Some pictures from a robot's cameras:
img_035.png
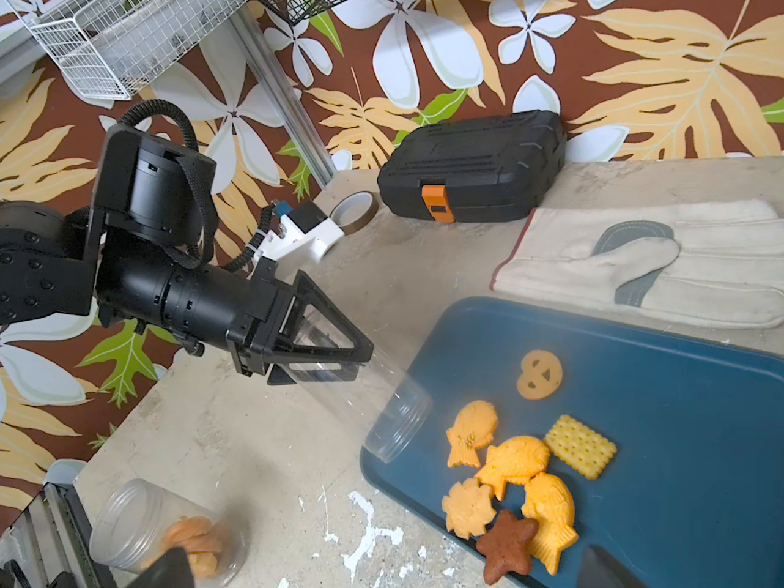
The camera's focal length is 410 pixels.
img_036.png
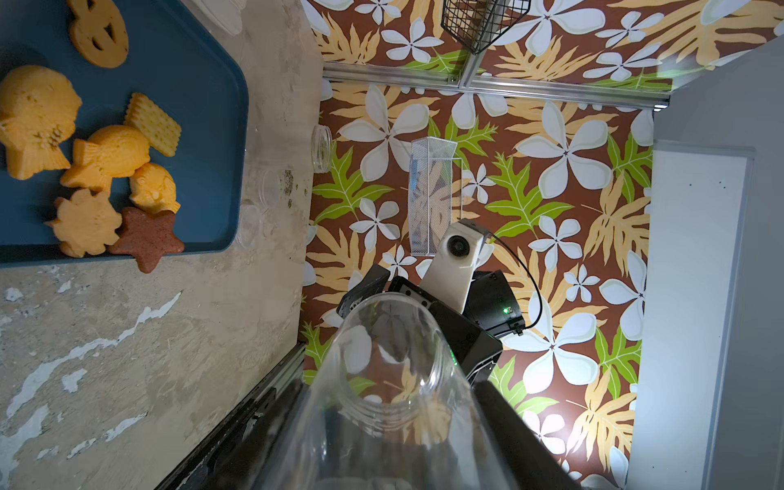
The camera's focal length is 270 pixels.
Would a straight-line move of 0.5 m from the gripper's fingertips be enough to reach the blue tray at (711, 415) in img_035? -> yes
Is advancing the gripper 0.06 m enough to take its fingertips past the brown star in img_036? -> no
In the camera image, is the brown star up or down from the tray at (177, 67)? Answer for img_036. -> down
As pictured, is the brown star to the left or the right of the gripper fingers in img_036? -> left
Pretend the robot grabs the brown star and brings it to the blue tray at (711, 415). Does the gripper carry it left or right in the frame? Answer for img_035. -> right
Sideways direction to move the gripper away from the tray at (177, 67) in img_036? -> right
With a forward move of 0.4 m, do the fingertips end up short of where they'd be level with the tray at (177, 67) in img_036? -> no
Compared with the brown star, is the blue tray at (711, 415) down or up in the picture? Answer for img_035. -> up
